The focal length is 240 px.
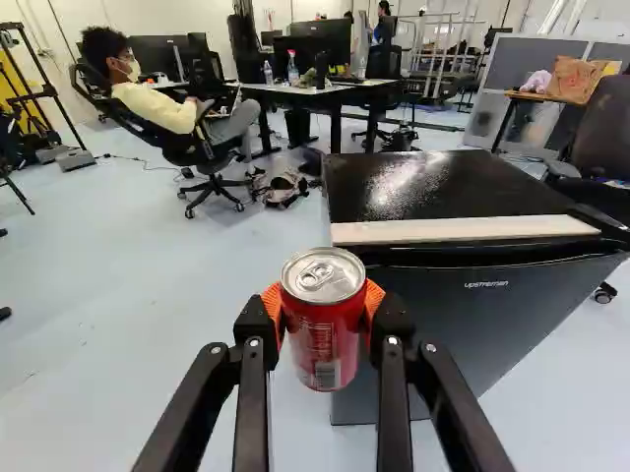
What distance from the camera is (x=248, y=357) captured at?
0.117m

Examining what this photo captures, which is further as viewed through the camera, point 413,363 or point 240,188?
point 240,188

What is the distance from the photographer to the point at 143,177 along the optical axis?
8.341 ft

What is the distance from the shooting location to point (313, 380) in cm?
17.3

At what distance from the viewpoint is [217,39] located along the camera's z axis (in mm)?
5466

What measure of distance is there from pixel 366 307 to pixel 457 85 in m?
6.591

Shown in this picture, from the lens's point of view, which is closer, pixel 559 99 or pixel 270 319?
pixel 270 319

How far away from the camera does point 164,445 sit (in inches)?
3.16

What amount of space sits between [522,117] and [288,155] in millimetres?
2844

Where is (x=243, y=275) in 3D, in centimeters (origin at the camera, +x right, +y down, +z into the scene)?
(-47.8, 17.8, 138.8)

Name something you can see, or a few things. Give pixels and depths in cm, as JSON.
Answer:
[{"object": "fridge", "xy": [472, 319], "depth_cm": 42.4}, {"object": "red drink can", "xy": [322, 339], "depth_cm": 14.7}, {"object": "bag", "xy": [283, 188], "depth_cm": 204.6}]

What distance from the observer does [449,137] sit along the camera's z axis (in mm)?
3460

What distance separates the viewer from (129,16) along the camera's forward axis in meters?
4.382

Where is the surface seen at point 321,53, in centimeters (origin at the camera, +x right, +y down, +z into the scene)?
(-2.4, -146.2, 177.1)

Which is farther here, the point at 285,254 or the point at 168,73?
the point at 168,73

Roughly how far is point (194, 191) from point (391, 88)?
198.6 cm

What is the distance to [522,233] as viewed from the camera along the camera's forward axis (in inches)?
14.20

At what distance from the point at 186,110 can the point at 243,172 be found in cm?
121.3
